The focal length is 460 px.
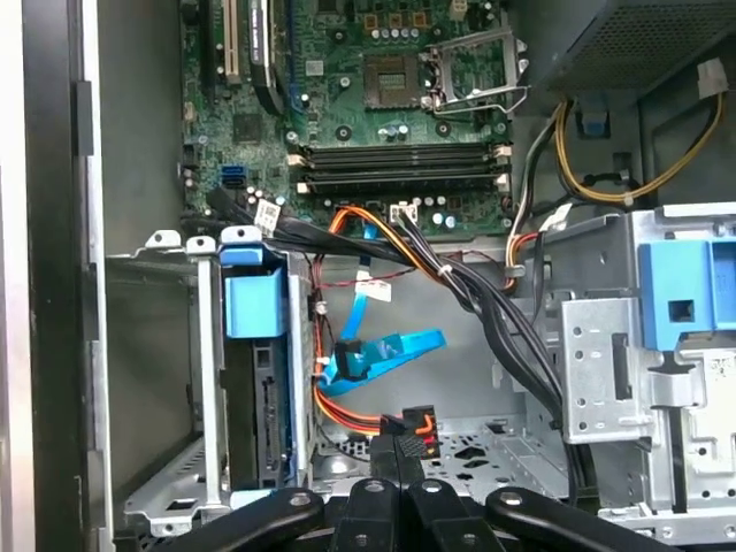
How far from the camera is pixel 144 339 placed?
0.27 m

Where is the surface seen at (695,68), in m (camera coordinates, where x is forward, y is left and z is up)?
(0.281, -0.206, 0.133)

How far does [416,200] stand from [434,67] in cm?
10.5

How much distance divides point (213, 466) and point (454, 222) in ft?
0.74

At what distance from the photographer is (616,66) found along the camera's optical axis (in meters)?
0.28

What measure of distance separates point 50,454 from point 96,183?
4.31 inches

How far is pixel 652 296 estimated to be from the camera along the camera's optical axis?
18.6cm

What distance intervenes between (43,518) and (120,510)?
0.089 ft

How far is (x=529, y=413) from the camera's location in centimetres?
33.4

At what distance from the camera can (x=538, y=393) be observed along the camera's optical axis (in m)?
0.23

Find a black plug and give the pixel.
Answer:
[411,420]

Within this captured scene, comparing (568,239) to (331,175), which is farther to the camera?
(331,175)

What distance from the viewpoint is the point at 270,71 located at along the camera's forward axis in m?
0.28

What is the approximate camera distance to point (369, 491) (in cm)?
11.1

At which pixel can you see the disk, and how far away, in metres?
[255,397], 0.200 metres

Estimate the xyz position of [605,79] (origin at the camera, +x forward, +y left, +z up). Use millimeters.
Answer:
(299, -159, 133)

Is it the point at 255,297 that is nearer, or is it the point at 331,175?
the point at 255,297

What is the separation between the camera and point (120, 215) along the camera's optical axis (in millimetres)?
244
